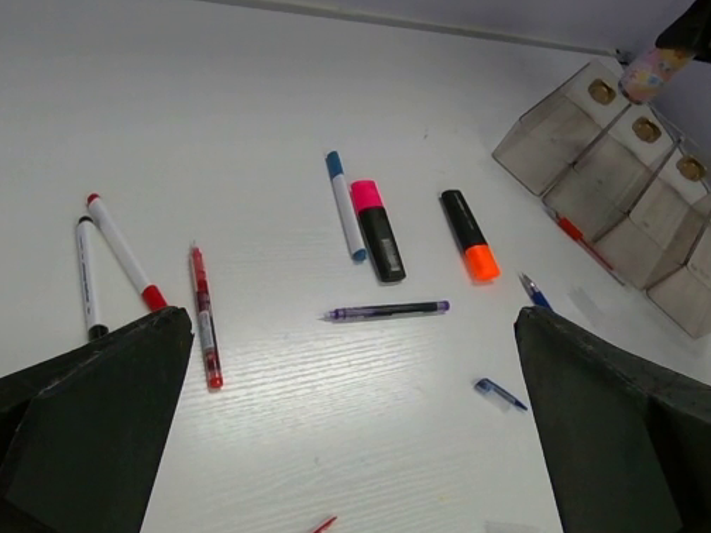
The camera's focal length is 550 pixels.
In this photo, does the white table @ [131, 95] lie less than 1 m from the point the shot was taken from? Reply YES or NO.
YES
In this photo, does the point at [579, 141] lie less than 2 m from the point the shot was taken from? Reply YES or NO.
YES
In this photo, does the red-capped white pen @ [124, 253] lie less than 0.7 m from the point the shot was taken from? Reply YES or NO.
YES
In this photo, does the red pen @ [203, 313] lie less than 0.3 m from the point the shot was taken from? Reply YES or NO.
NO
